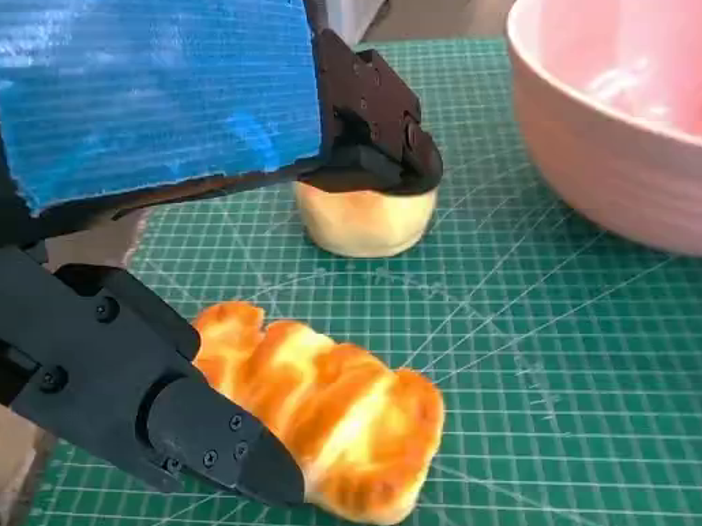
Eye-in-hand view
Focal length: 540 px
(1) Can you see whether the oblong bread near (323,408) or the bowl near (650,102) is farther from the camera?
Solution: The bowl.
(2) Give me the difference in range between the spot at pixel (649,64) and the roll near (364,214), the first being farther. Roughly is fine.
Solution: 3 in.
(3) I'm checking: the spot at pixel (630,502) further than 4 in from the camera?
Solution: Yes.
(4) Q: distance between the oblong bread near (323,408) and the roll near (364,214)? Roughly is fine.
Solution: 4 in.
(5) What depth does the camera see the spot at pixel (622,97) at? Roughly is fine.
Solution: 13 in.
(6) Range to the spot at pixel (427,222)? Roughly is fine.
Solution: 12 in.
